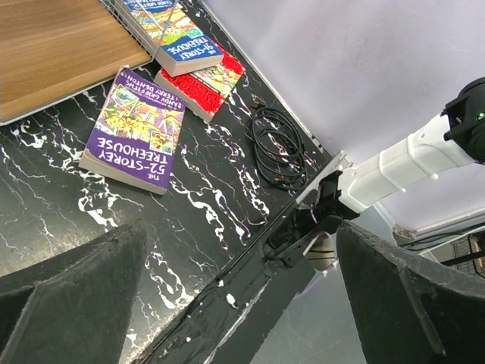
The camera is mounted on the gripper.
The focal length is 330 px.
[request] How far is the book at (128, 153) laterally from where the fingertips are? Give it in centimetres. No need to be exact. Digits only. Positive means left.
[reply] +18
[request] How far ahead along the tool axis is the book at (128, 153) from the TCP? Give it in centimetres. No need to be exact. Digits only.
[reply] 27
